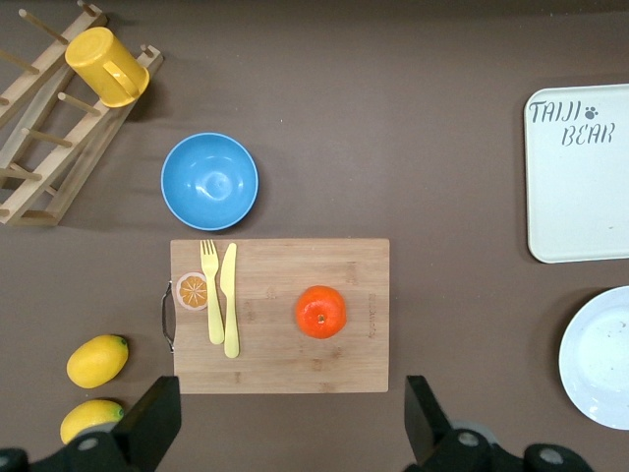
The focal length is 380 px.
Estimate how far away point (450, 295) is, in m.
0.591
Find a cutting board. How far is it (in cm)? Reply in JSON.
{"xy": [280, 361], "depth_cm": 58.0}
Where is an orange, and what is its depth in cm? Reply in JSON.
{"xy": [319, 309], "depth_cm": 52.1}
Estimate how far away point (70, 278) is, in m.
0.582
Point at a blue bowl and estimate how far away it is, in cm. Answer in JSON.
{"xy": [208, 171], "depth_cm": 56.2}
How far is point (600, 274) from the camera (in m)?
0.593
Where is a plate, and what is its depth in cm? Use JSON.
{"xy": [595, 343], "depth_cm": 59.2}
